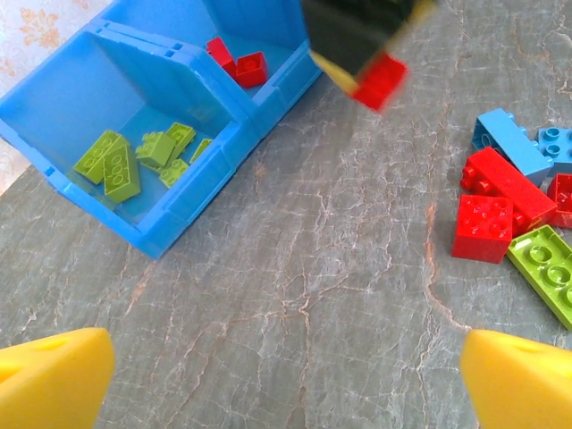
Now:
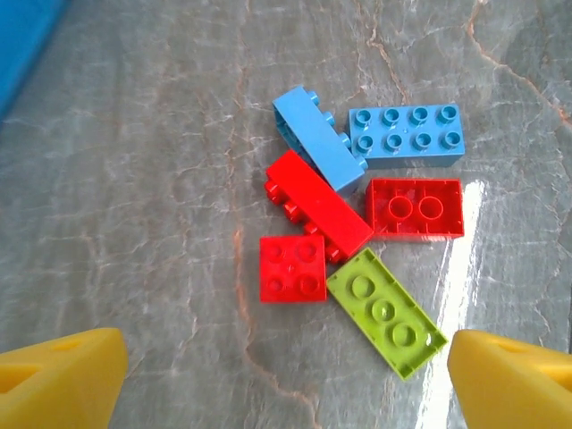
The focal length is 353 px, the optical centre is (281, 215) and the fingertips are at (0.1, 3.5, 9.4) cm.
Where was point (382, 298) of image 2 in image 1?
[557, 266]
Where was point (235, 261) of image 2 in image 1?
[427, 225]
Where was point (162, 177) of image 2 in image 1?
[378, 165]
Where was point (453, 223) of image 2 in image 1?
out of view
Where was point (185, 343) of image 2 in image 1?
[380, 273]
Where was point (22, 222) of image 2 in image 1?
[279, 181]
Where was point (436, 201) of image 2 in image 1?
out of view
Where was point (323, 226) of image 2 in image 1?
[512, 197]
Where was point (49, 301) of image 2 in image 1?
[288, 230]
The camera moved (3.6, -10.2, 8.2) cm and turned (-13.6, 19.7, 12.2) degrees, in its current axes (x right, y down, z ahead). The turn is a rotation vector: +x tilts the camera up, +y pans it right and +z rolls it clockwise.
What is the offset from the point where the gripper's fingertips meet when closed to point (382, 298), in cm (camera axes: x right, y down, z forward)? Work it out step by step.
In image 1: (557, 266)
Lens distortion: small
Corrected for the turn = (557, 266) rotated by (13.6, -19.7, -12.2) degrees = (396, 142)
Parallax in y = 142 - 298 = -156 px
Pixels from centre = 142 - 215 = -73 px
Depth = (focal length * move down - pixels from centre * move ahead) / parallax = (353 * (-10.2) - (-73) * 8.2) / (-156) = (-3600.6 - (-598.6)) / (-156) = -3002 / (-156) = 19.2 cm
Right of the camera = (x - centre x) * depth / focal length = (382 - 281) * 19.2 / 353 = 5.5 cm
Down from the camera = (y - centre y) * depth / focal length = (298 - 215) * 19.2 / 353 = 4.5 cm
Offset = (right, down, depth) - fingertips = (5.5, 4.5, 19.2) - (0.1, 3.5, 9.4) = (5.4, 1.0, 9.8) cm
Between the fingers? no
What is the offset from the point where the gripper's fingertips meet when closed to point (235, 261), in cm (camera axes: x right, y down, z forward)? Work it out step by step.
In image 1: (427, 225)
Lens distortion: small
Corrected for the turn = (427, 225) rotated by (13.6, -19.7, -12.2) degrees = (291, 125)
Parallax in y = 125 - 261 = -136 px
Pixels from centre = 125 - 215 = -90 px
Depth = (focal length * move down - pixels from centre * move ahead) / parallax = (353 * (-10.2) - (-90) * 8.2) / (-136) = (-3600.6 - (-738)) / (-136) = -2862.6 / (-136) = 21.0 cm
Right of the camera = (x - centre x) * depth / focal length = (235 - 281) * 21.0 / 353 = -2.7 cm
Down from the camera = (y - centre y) * depth / focal length = (261 - 215) * 21.0 / 353 = 2.7 cm
Offset = (right, down, depth) - fingertips = (-2.7, 2.7, 21.0) - (0.1, 3.5, 9.4) = (-2.8, -0.8, 11.6) cm
Between the fingers? no
